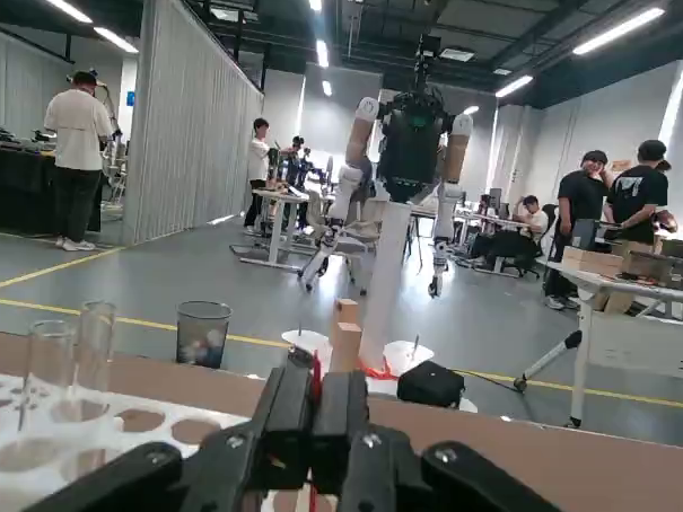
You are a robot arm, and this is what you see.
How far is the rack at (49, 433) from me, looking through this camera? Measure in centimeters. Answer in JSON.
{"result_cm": 18.4}
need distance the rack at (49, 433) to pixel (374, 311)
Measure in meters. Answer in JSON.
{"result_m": 1.933}
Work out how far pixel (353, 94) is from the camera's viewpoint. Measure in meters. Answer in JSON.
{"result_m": 6.959}
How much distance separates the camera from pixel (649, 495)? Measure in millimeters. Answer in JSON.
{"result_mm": 373}
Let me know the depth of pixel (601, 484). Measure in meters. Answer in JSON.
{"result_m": 0.378}
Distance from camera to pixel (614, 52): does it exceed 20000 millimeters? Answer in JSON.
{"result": false}
